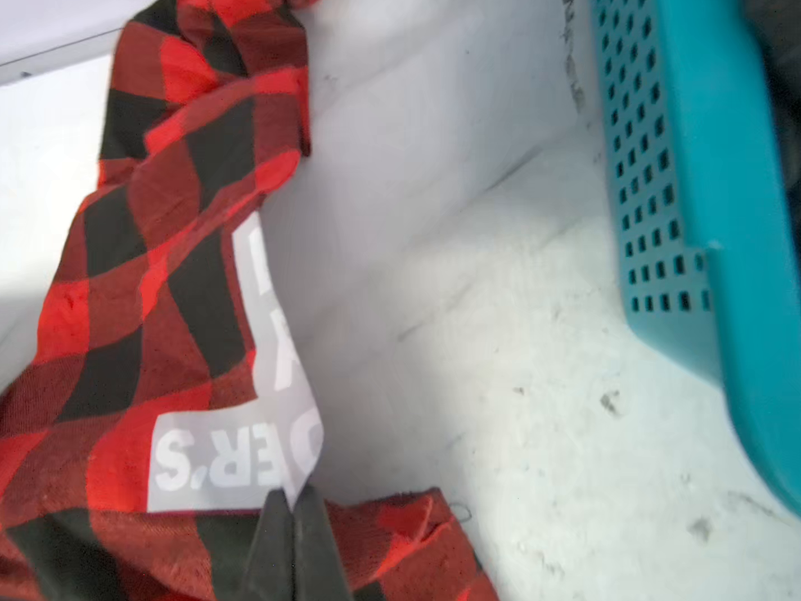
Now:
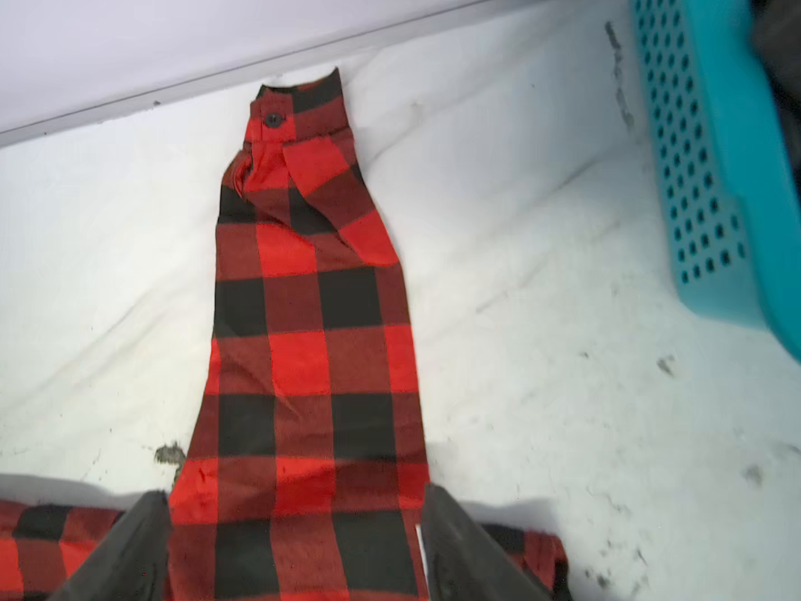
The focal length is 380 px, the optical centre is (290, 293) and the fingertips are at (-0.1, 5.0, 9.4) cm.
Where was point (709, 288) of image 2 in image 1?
[663, 325]
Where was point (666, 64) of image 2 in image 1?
[624, 25]
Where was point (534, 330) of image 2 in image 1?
[464, 362]
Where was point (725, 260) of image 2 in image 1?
[684, 304]
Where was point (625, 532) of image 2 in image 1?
[558, 595]
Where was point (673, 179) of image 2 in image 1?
[627, 180]
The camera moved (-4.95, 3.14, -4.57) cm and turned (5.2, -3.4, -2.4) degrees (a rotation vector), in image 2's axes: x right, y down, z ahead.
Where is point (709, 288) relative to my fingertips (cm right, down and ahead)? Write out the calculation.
Same point in image 1: (663, 325)
Lens distortion: small
Without the rotation = (663, 325) rotated by (-5.2, 3.4, 2.4) degrees = (713, 381)
Parallax in y = 381 - 288 = 93 px
Pixels from centre = 381 - 293 = 88 px
Depth = (focal length × move down - pixels from centre × move ahead) / parallax = (380 × 3.14 - 88 × (-4.57)) / 93 = (1193.2 - (-402.16)) / 93 = 1595.36 / 93 = 17.2 cm
Right of the camera = (x - centre x) × depth / focal length = (709 - 290) × 17.2 / 380 = 19.0 cm
Down from the camera = (y - centre y) × depth / focal length = (288 - 293) × 17.2 / 380 = -0.2 cm
Offset = (right, down, depth) - fingertips = (19.0, -0.2, 17.2) - (-0.1, 5.0, 9.4) = (19.1, -5.2, 7.8) cm
Between the fingers? no
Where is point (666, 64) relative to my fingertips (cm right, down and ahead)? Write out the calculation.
Same point in image 1: (624, 25)
Lens distortion: small, but non-square pixels can throw off triangulation
Depth ≈ 19.0 cm
Right of the camera ≈ 18.9 cm
Down from the camera ≈ -10.8 cm
Offset = (right, down, depth) - fingertips = (18.9, -10.8, 19.0) - (-0.1, 5.0, 9.4) = (19.0, -15.8, 9.6) cm
Between the fingers? no
